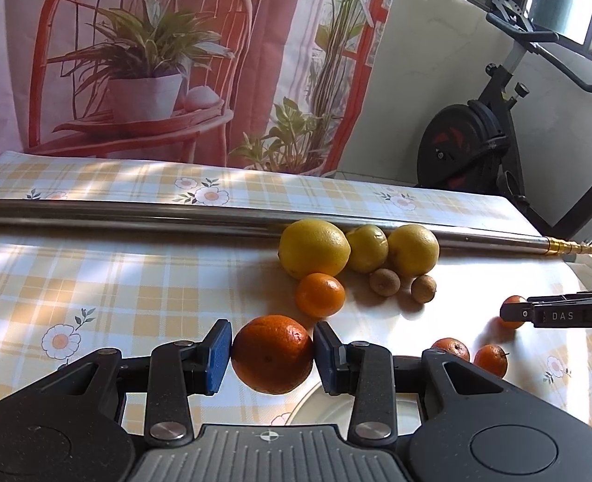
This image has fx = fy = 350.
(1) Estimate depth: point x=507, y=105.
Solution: About 39.2 inches from the camera.
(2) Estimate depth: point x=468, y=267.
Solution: About 15.7 inches from the camera.
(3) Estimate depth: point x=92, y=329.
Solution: About 8.6 inches from the camera.
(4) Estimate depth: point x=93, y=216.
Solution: About 11.1 inches from the camera.
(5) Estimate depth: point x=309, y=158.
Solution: About 38.8 inches from the camera.
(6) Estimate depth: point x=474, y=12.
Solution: About 45.5 inches from the camera.
